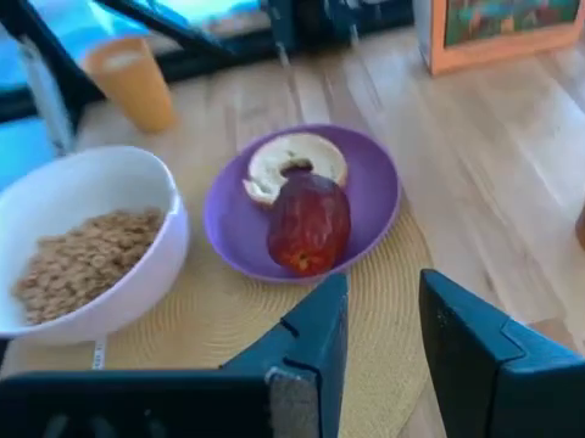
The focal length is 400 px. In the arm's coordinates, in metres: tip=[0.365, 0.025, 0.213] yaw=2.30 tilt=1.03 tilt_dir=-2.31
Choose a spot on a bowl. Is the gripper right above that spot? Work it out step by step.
Bowl: at (110, 178)
Going straight down, the gripper lands at: (410, 431)
Gap right in the picture ≈ -0.265 m
Gap up in the picture ≈ 0.210 m
Picture right, in the arm's axes = (cos(yaw), sin(yaw)) = (cos(2.30), sin(2.30)) = (-0.666, 0.746)
Picture up, in the arm's axes = (-sin(yaw), cos(yaw)) = (-0.746, -0.666)
Move = gap right × picture right + gap up × picture up = -0.265 × (-0.666, 0.746) + 0.210 × (-0.746, -0.666) = (0.020, -0.338) m
Target = tip + move = (0.365, 0.025) + (0.020, -0.338) = (0.385, -0.313) m
Length of the move = √(0.020² + (-0.338)²) = 0.339 m
Lined up (within 0.02 m)? 0.339 ≥ 0.02, so no
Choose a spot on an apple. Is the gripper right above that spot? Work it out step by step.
Apple: at (307, 237)
Going straight down, the gripper lands at: (410, 431)
Gap right in the picture ≈ -0.065 m
Gap up in the picture ≈ 0.124 m
Picture right, in the arm's axes = (cos(yaw), sin(yaw)) = (cos(2.30), sin(2.30)) = (-0.666, 0.746)
Picture up, in the arm's axes = (-sin(yaw), cos(yaw)) = (-0.746, -0.666)
Move = gap right × picture right + gap up × picture up = -0.065 × (-0.666, 0.746) + 0.124 × (-0.746, -0.666) = (-0.049, -0.131) m
Target = tip + move = (0.365, 0.025) + (-0.049, -0.131) = (0.316, -0.106) m
Length of the move = √((-0.049)² + (-0.131)²) = 0.140 m
Lined up (within 0.02 m)? 0.140 ≥ 0.02, so no
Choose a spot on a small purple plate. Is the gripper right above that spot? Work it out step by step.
Small purple plate: at (234, 218)
Going straight down, the gripper lands at: (410, 431)
Gap right in the picture ≈ -0.160 m
Gap up in the picture ≈ 0.195 m
Picture right, in the arm's axes = (cos(yaw), sin(yaw)) = (cos(2.30), sin(2.30)) = (-0.666, 0.746)
Picture up, in the arm's axes = (-sin(yaw), cos(yaw)) = (-0.746, -0.666)
Move = gap right × picture right + gap up × picture up = -0.160 × (-0.666, 0.746) + 0.195 × (-0.746, -0.666) = (-0.039, -0.249) m
Target = tip + move = (0.365, 0.025) + (-0.039, -0.249) = (0.326, -0.224) m
Length of the move = √((-0.039)² + (-0.249)²) = 0.252 m
Lined up (within 0.02 m)? 0.252 ≥ 0.02, so no
